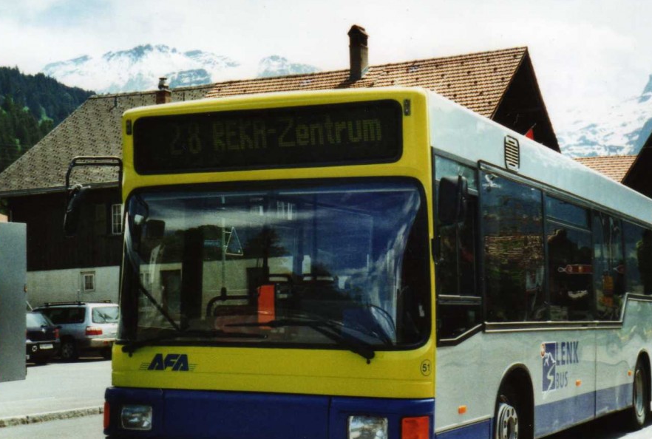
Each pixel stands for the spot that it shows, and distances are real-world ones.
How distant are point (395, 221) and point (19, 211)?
45.6 metres

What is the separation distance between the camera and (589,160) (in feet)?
190

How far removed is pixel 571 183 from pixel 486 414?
11.2 feet

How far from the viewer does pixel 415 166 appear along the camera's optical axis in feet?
24.0

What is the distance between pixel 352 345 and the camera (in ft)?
23.3

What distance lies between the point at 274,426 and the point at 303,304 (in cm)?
83

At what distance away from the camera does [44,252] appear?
1932 inches

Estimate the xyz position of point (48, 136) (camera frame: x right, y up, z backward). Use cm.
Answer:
(-1346, 403, -5377)

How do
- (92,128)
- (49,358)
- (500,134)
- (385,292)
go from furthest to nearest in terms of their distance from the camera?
(92,128) > (49,358) > (500,134) > (385,292)

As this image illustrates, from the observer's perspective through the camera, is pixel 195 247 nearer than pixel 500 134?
Yes

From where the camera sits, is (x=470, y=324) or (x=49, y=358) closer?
(x=470, y=324)

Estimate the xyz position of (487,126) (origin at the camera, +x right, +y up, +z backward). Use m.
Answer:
(1.29, 0.75, -8.73)

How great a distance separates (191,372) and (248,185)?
135 centimetres

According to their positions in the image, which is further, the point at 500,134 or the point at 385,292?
the point at 500,134

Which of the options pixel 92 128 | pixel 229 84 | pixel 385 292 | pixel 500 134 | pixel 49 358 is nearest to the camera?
pixel 385 292

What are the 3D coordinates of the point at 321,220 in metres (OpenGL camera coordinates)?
(-0.03, -0.01, -7.31)

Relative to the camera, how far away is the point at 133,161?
809 centimetres

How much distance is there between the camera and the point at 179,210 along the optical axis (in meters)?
7.79

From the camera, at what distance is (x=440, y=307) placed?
7.32 meters

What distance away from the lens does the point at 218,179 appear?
7725 millimetres

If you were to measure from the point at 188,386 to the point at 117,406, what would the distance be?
60cm

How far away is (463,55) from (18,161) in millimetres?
25379

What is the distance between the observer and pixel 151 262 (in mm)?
7774
